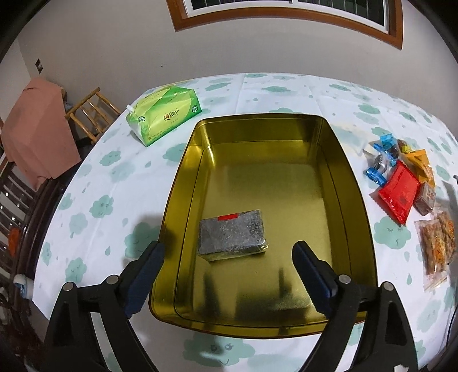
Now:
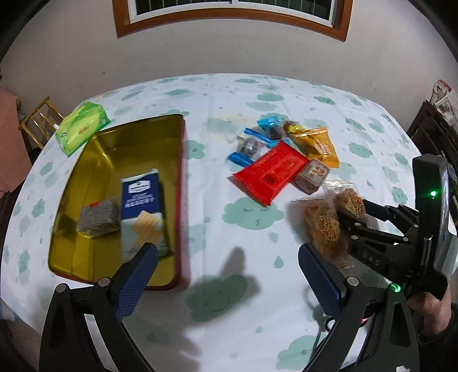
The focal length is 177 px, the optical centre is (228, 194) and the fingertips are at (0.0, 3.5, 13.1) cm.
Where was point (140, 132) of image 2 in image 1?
[267, 129]
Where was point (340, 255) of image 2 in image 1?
[443, 270]
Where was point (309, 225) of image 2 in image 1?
[427, 245]
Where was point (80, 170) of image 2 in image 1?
[185, 167]
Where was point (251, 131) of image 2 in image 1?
[379, 147]
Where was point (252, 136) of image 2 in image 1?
[381, 153]
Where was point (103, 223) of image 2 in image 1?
[250, 245]
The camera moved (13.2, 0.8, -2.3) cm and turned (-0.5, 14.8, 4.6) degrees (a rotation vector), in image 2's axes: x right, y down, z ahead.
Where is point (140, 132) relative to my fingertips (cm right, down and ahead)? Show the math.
Match in image 1: (267, 129)
Lens distortion: too large to triangulate
Estimated depth ~ 25.5 cm
Right of the camera ~ -14.5 cm
Down from the camera ~ -10.2 cm
From the fingertips = (right, down, depth) - fingertips = (-14.5, -10.2, 25.5) - (0.0, 3.5, 13.1) = (-14.5, -13.7, 12.4) cm
Between the fingers? no
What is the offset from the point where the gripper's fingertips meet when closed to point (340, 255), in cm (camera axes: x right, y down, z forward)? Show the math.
Match in image 1: (443, 270)
Lens distortion: too large to triangulate
Estimated depth ~ 16.1 cm
Right of the camera ~ 12.6 cm
Down from the camera ~ 6.9 cm
From the fingertips = (right, down, depth) - fingertips = (12.6, 6.9, 16.1) - (0.0, 3.5, 13.1) = (12.6, 3.4, 3.0) cm
Between the fingers? no
